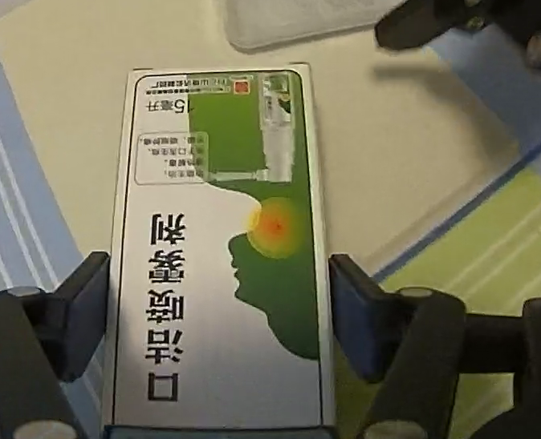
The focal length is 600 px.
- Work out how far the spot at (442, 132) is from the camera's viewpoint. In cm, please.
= 20.0
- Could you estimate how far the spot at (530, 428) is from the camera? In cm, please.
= 6.4
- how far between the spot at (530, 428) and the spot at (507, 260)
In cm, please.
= 12.7
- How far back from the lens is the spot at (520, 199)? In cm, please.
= 19.0
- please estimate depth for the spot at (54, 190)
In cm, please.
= 19.2
